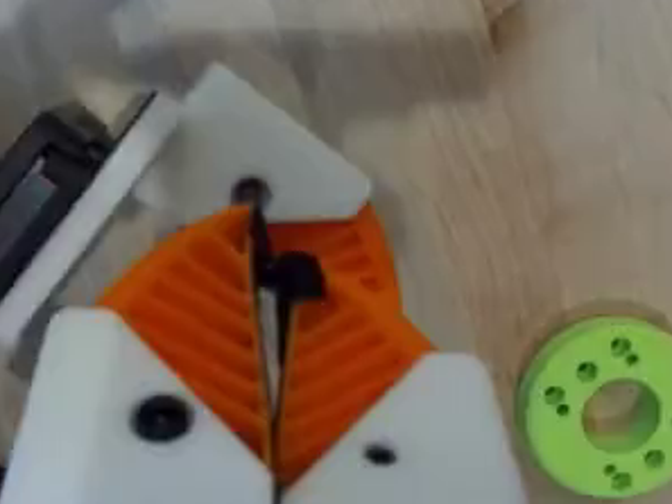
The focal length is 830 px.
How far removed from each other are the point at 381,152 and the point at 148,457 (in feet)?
0.905

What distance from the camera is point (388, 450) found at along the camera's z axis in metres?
0.148

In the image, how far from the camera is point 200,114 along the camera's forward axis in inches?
7.96

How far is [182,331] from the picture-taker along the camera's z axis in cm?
16.4

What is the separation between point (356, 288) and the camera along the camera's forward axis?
0.183m

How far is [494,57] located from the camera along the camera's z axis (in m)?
0.384

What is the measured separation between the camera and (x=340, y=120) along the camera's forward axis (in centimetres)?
38.3

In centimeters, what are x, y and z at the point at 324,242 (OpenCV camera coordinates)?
(-0.3, -0.3, 22.5)

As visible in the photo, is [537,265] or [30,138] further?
[537,265]

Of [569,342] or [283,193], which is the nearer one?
[283,193]

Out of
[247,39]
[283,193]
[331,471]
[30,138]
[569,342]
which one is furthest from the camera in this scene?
[569,342]

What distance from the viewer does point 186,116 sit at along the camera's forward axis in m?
0.202

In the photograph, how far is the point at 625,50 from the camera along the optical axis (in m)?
0.391

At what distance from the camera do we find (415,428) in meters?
0.152

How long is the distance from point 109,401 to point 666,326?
13.68 inches

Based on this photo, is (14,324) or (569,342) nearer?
(14,324)

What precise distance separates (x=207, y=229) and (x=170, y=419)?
0.172 ft

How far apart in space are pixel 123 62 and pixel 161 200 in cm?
18.1

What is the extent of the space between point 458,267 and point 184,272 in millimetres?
249

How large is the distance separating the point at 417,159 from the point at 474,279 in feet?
0.213

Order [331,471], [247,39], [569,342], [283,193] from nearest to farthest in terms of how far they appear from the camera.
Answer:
1. [331,471]
2. [283,193]
3. [247,39]
4. [569,342]

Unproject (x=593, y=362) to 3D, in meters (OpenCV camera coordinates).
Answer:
(0.119, 0.051, 0.402)

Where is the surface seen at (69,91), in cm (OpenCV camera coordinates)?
(-12.2, -7.3, 36.5)
